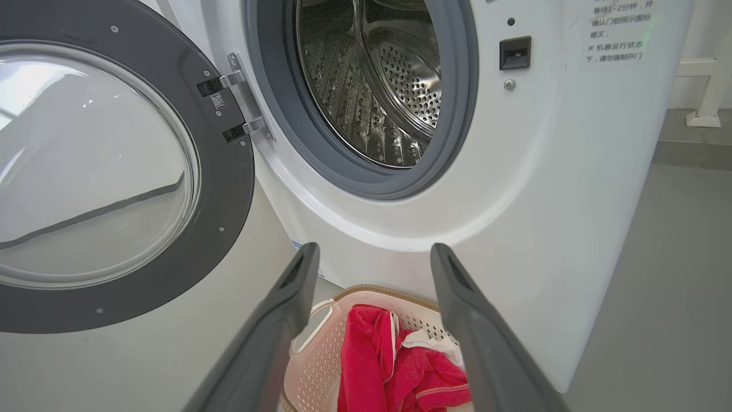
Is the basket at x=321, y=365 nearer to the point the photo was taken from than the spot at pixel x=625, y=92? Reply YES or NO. NO
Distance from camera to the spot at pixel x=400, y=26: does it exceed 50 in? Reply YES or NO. NO
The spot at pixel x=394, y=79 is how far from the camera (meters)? Its depth is about 0.630 m.
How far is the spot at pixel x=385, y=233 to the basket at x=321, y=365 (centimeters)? ~25.2 cm
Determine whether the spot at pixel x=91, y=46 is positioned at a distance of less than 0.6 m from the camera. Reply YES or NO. YES
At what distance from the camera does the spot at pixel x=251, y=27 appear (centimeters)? Around 38.0 cm.
